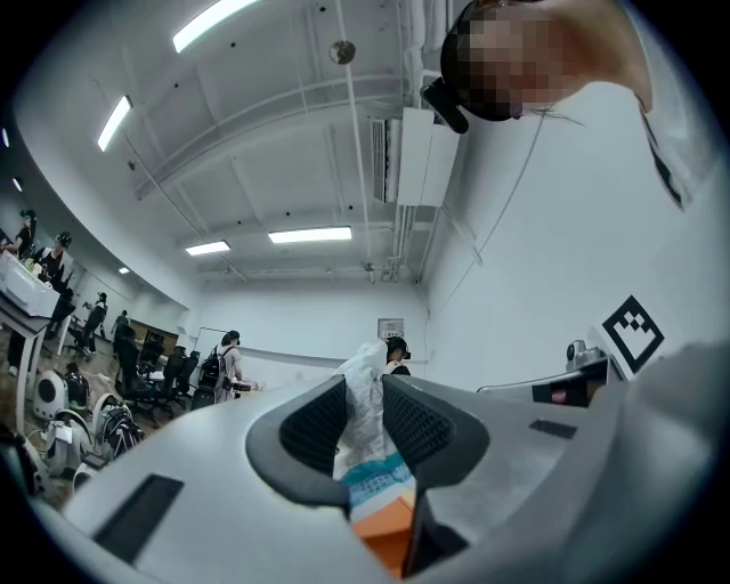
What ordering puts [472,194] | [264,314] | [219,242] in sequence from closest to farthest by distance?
[472,194] → [219,242] → [264,314]

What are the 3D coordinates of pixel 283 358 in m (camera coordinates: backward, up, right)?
(-2.985, -1.261, -1.543)

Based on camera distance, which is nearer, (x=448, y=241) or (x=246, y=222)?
(x=448, y=241)

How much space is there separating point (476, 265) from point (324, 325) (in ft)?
8.797

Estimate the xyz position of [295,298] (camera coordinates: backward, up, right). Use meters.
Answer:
(-3.503, -0.123, -1.453)

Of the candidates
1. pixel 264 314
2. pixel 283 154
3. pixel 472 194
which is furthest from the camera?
pixel 264 314

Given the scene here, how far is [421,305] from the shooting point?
10.755 feet

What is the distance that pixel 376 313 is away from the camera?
3271 mm

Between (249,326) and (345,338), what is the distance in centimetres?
211.2

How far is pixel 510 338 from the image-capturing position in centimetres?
100.7

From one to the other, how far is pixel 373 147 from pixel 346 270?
2142 mm

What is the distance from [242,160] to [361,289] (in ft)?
9.906

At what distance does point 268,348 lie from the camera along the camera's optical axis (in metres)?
3.057

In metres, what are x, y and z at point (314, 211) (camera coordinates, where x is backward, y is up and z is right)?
(-2.610, 1.324, -0.824)

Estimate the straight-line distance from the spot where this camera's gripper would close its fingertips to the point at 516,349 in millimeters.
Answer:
1363

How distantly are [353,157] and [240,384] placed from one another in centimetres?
363.9

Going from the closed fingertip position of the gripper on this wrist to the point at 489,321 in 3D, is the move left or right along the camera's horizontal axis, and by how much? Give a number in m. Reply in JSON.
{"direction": "right", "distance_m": 1.060}

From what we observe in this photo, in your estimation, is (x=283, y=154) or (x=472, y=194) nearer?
(x=472, y=194)

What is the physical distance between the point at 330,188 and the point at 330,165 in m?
0.345

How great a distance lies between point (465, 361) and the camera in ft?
5.306

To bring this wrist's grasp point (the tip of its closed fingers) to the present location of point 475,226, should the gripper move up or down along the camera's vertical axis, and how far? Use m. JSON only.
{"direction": "up", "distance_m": 0.717}

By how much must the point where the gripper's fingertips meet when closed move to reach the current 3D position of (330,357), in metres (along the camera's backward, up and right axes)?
(-2.840, -1.116, -0.626)

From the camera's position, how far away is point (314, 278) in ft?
12.111

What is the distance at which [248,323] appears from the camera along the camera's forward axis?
129.62 inches

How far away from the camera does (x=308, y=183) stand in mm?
2198

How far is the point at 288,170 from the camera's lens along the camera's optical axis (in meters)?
2.017
